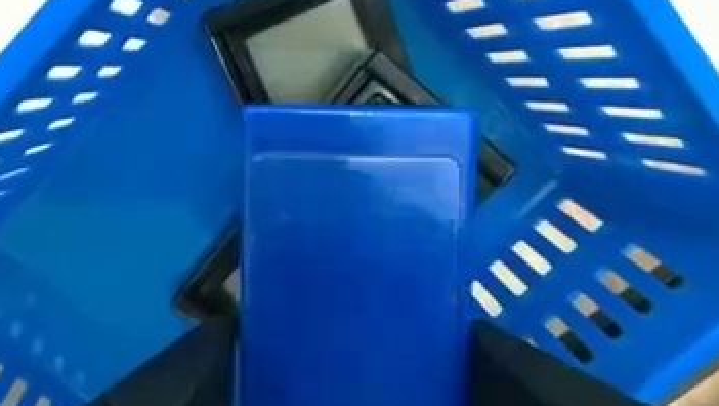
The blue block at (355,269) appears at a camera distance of 94 millimetres.
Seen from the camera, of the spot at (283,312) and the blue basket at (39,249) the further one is the blue basket at (39,249).
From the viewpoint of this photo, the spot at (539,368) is 87 millimetres away.
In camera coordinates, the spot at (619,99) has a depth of 120 millimetres.
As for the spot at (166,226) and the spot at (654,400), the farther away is the spot at (166,226).
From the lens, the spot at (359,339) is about 94 millimetres away.
